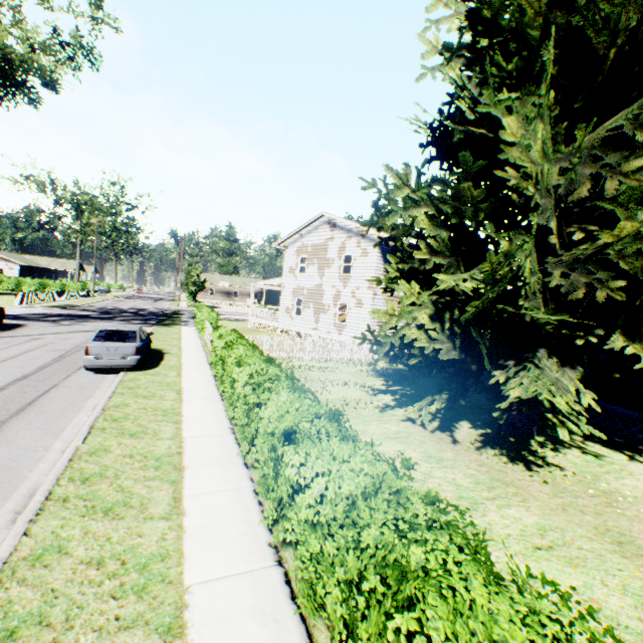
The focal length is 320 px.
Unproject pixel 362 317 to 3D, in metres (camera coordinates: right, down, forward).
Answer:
(2.80, -0.24, 22.12)

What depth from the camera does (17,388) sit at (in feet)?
31.6

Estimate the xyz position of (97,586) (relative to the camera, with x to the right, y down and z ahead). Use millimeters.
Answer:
(-2501, 2962, 3598)

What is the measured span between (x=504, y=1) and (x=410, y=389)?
480 inches

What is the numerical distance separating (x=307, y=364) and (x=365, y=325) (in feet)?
21.0

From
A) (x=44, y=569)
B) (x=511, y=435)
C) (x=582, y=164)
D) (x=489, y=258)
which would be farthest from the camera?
(x=511, y=435)

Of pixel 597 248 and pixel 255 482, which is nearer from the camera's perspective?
pixel 255 482

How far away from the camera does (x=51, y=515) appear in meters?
4.57

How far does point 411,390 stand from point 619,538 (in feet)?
28.2

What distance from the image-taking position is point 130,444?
6773 mm

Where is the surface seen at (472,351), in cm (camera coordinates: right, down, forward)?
(381, 75, 809)

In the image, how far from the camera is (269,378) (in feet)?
23.5

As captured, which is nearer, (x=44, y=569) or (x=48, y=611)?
(x=48, y=611)

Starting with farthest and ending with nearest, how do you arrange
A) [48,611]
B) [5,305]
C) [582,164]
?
1. [5,305]
2. [582,164]
3. [48,611]

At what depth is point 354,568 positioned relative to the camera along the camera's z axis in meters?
2.43

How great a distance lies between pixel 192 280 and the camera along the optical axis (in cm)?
5309

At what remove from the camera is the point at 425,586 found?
83.7 inches

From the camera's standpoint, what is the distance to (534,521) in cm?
569

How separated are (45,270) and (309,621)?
89.9 m

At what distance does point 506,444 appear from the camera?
9023mm

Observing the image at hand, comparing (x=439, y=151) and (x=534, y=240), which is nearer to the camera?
(x=534, y=240)

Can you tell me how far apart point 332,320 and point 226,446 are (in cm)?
1757

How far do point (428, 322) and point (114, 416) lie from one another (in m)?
8.36
